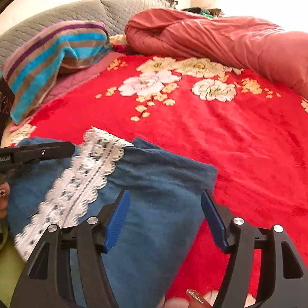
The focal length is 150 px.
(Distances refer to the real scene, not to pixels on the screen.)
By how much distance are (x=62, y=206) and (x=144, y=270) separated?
0.362 ft

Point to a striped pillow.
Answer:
(55, 54)

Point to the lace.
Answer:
(95,161)

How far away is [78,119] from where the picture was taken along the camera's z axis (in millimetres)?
296

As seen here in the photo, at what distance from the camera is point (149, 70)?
41.8 cm

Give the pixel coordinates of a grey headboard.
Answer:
[48, 18]

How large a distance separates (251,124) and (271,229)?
8.26 inches

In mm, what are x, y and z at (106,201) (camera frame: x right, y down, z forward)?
(-51, 51, 144)

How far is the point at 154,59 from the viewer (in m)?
0.48

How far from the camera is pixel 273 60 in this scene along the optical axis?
0.26 metres

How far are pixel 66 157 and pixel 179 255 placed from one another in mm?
157

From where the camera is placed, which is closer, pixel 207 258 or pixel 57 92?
pixel 207 258

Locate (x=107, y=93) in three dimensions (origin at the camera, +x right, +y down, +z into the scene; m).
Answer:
(-0.125, -0.159, 0.351)

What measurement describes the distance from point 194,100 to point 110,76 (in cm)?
34.4

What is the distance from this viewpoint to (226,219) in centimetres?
7.2

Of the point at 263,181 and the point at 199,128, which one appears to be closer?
the point at 263,181

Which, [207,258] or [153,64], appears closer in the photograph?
[207,258]

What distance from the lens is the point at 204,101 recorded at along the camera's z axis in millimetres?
265

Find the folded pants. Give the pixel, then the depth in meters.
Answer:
[162,170], 0.150 meters

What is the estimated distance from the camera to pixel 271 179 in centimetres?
14.0

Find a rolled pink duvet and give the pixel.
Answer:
(237,40)

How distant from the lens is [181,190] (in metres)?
0.14
